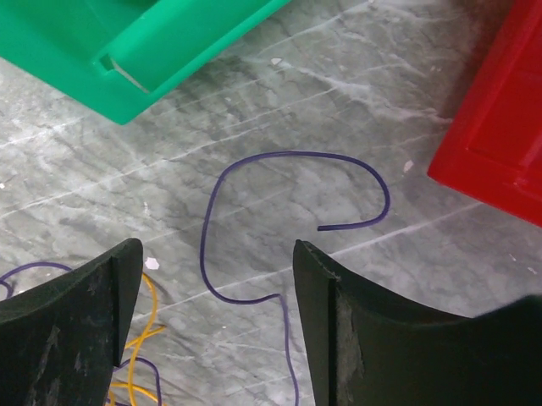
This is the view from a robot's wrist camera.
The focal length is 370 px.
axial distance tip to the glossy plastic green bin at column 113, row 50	1.6 centimeters
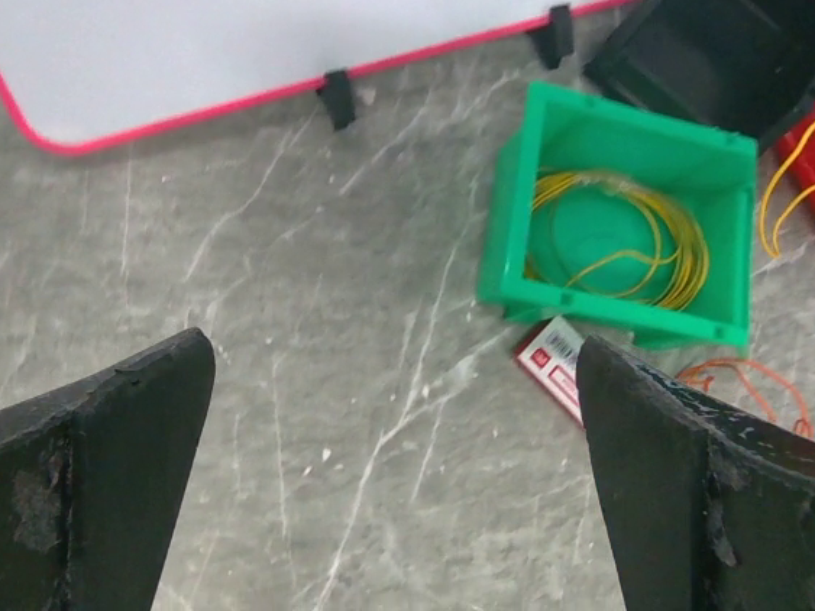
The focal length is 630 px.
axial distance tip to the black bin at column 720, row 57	34.0 centimeters
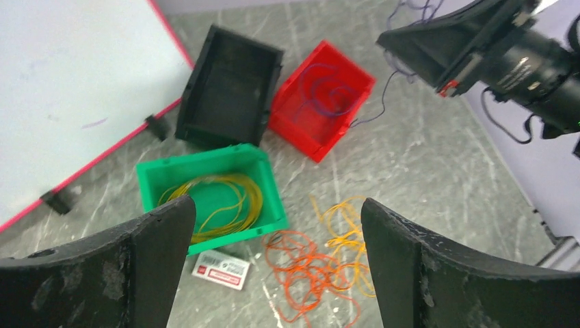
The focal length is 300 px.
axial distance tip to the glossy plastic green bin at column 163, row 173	14.5 centimeters
